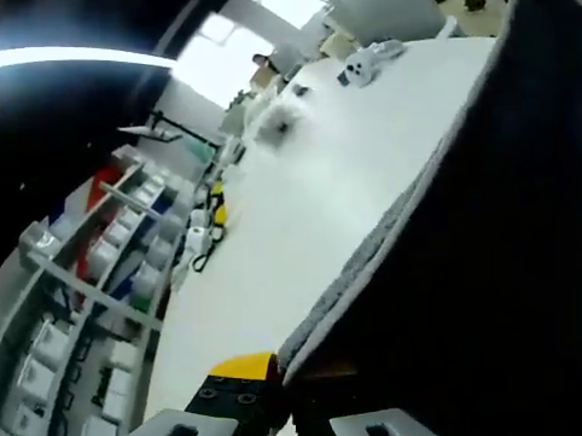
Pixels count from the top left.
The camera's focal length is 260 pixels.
Which lies at the greater depth: pixel <304, 225> or pixel <185, 366>?
Pixel <185, 366>.
Could you estimate how far pixel <266, 349> is from the camera in m?
~0.271 meters.
Which has the larger distance to the camera, pixel <88, 226> or pixel <425, 71>?
Pixel <88, 226>.
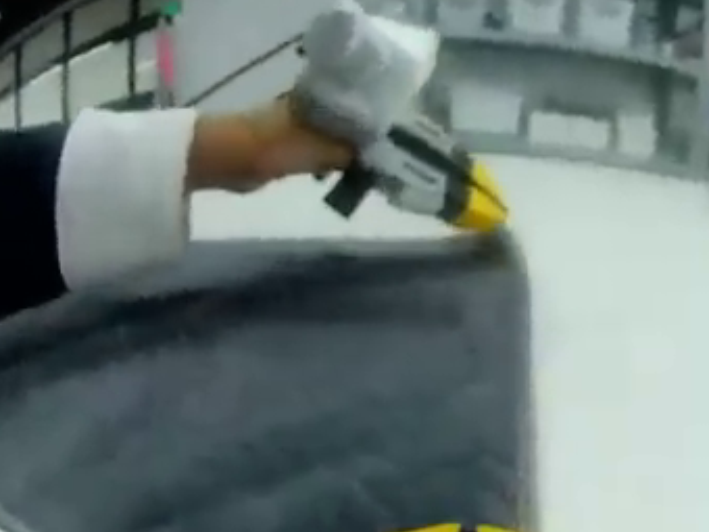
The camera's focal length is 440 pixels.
Which lies at the greater depth: pixel <707, 105> or pixel <507, 190>?
Pixel <707, 105>.
Could you estimate how far pixel <263, 36> is from the camera in m?
~2.684 meters.
Which has the larger distance to the camera, pixel <420, 313> or pixel <186, 524>?
Pixel <420, 313>.
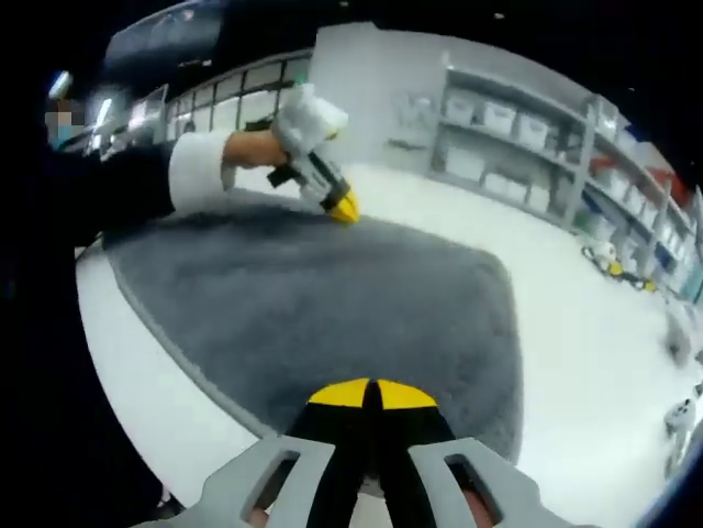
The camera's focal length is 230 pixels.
Which lies at the greater depth: pixel <315, 125> or pixel <270, 315>?
Pixel <315, 125>.
Could you estimate how far pixel <380, 90> is from the camera in m?
~2.163 meters.
Which has the larger distance to the camera, pixel <529, 439> or pixel <399, 142>?
Pixel <399, 142>.
